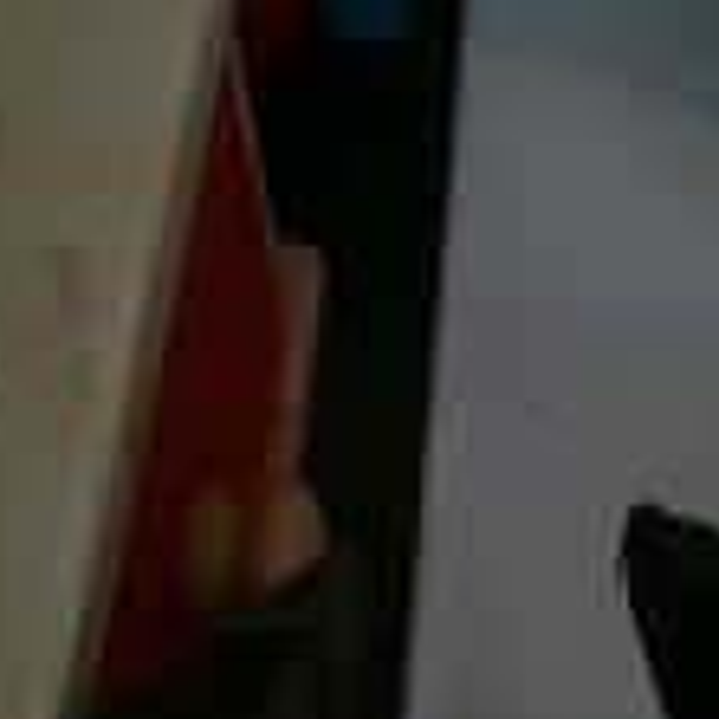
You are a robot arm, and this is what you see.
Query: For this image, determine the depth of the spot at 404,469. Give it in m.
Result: about 0.219 m
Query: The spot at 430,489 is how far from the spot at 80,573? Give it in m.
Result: about 0.117 m
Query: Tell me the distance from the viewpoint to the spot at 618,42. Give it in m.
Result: about 0.255 m
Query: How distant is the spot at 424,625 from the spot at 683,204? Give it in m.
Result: about 0.100 m
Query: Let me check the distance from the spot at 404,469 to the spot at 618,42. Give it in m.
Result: about 0.104 m
